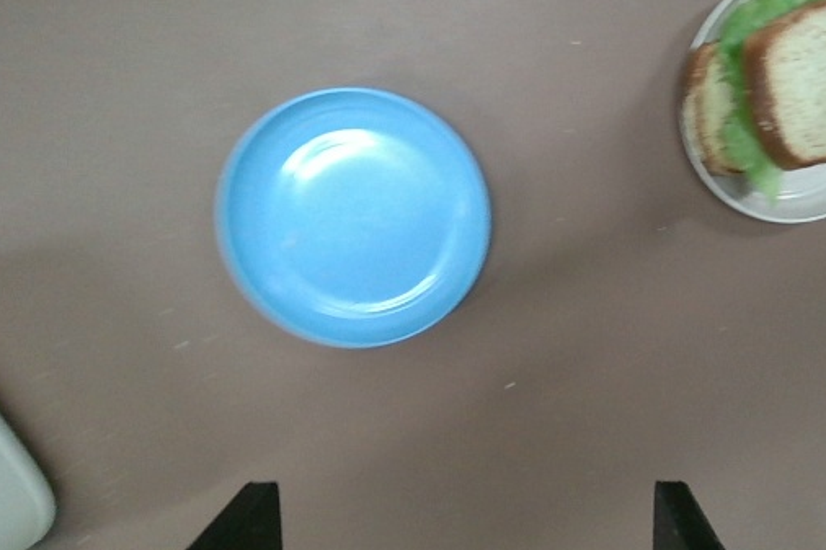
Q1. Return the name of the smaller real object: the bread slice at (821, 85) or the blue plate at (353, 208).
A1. The bread slice.

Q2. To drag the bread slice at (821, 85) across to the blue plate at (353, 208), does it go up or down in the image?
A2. Down.

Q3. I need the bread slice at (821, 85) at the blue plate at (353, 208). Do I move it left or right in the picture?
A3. Left.

